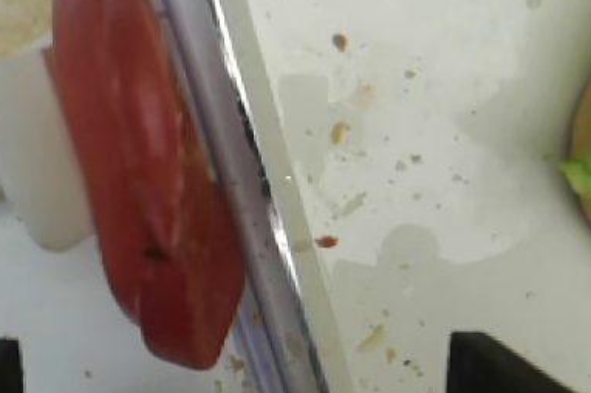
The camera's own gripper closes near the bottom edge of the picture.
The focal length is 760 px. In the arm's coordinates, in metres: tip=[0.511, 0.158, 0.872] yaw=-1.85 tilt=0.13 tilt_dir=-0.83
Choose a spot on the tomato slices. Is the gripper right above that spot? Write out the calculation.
Tomato slices: at (149, 237)
Where the gripper would land: (218, 286)
Error right in the image ≈ -0.014 m
Error up in the image ≈ 0.016 m
Image right, in the arm's axes = (cos(yaw), sin(yaw)) = (cos(-1.85), sin(-1.85)) = (-0.276, -0.961)
Image up, in the arm's axes = (-sin(yaw), cos(yaw)) = (0.961, -0.276)
Move = error right * image right + error up * image up = -0.014 * (-0.276, -0.961) + 0.016 * (0.961, -0.276) = (0.019, 0.009) m
Goal = tip + move = (0.511, 0.158) + (0.019, 0.009) = (0.530, 0.167) m
Length of the move = sqrt(0.019^2 + 0.009^2) = 0.021 m
Lined up (within 0.02 m)? 0.021 >= 0.02, so no
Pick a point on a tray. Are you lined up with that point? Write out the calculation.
Tray: at (269, 243)
Where the gripper would land: (218, 286)
Error right in the image ≈ 0.018 m
Error up in the image ≈ -0.004 m
Image right, in the arm's axes = (cos(yaw), sin(yaw)) = (cos(-1.85), sin(-1.85)) = (-0.276, -0.961)
Image up, in the arm's axes = (-sin(yaw), cos(yaw)) = (0.961, -0.276)
Move = error right * image right + error up * image up = 0.018 * (-0.276, -0.961) + (-0.004) * (0.961, -0.276) = (-0.009, -0.016) m
Goal = tip + move = (0.511, 0.158) + (-0.009, -0.016) = (0.502, 0.142) m
Length of the move = sqrt((-0.009)^2 + (-0.016)^2) = 0.018 m
Lined up (within 0.02 m)? 0.018 < 0.02, so yes
